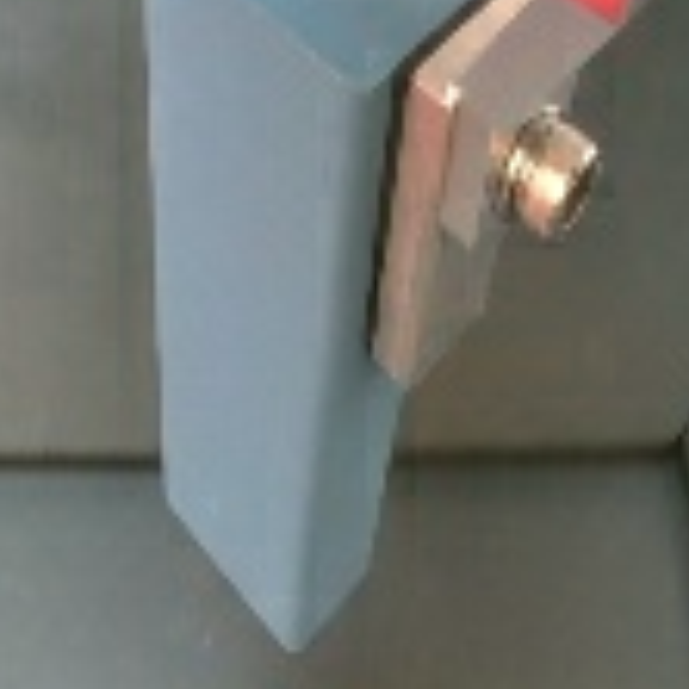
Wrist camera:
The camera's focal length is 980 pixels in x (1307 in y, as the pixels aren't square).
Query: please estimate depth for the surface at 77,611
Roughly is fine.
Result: around 27 centimeters
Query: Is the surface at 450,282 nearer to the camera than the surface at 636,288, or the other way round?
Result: the surface at 450,282
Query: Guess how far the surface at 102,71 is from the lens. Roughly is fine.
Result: around 28 centimeters
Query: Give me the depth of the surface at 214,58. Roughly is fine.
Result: around 13 centimeters
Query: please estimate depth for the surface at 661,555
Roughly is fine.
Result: around 29 centimeters
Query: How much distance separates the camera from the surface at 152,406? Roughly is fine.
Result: around 29 centimeters
